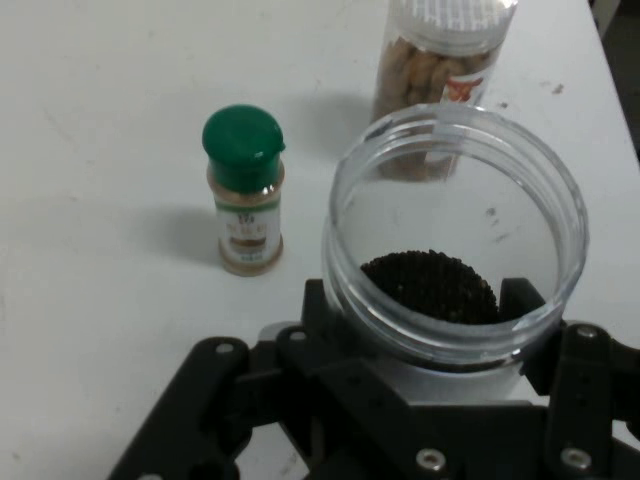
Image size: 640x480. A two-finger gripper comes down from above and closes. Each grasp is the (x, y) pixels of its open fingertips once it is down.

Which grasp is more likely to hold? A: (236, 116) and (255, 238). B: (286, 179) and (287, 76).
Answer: A

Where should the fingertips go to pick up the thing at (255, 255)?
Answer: [[184, 178], [304, 169]]

